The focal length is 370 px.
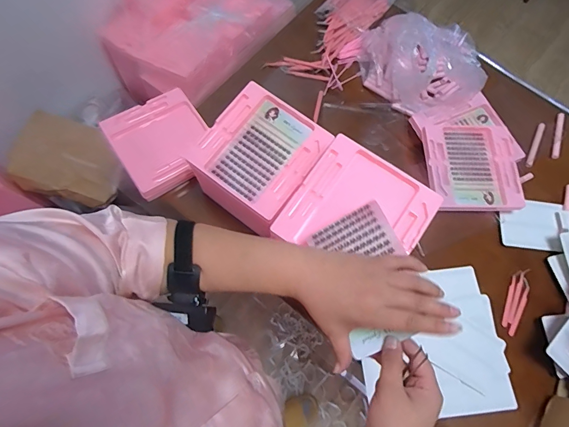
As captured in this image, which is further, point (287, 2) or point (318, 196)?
point (287, 2)

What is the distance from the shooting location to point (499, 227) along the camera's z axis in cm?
80.1

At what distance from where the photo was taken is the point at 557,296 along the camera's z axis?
2.480ft

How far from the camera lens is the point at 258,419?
372mm

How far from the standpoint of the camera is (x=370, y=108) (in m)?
0.904

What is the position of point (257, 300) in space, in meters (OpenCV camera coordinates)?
(-0.112, 0.357, 1.501)

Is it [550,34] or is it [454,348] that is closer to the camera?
[454,348]

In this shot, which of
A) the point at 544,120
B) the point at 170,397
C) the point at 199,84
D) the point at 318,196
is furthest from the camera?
the point at 199,84

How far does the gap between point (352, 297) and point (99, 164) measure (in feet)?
3.709

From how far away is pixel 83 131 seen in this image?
1.213 meters

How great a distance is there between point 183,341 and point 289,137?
407mm

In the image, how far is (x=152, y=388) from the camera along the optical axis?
0.300 metres

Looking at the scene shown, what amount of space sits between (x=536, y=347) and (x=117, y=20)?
1.464 metres

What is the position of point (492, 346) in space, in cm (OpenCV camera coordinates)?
(40.3, 25.7, 71.2)

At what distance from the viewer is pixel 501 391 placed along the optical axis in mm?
686

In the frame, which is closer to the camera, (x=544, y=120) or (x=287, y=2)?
(x=544, y=120)

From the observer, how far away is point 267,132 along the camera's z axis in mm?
674

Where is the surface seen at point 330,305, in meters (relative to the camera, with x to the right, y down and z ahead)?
(0.050, 0.101, 0.399)

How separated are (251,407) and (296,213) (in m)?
0.274

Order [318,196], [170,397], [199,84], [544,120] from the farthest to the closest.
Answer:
[199,84] → [544,120] → [318,196] → [170,397]

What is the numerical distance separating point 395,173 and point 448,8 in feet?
7.189

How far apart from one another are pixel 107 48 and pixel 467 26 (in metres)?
1.978

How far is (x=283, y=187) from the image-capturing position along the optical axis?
63.4 cm
